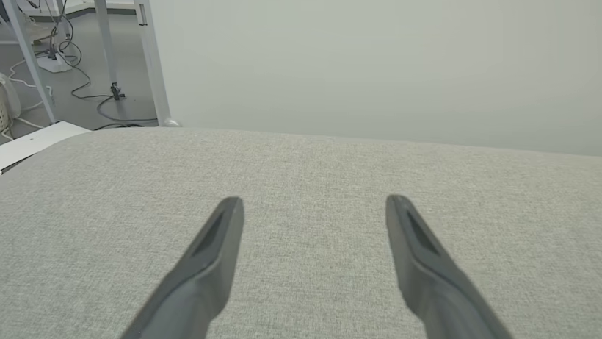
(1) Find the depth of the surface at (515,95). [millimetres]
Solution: about 554 millimetres
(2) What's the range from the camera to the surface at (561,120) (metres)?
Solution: about 0.564 metres
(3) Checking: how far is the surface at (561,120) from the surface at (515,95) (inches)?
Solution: about 3.6 inches
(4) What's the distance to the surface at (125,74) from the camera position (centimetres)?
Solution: about 154.3 centimetres
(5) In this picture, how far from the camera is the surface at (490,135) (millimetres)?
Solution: about 592 millimetres
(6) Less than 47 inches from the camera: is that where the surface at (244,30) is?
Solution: yep
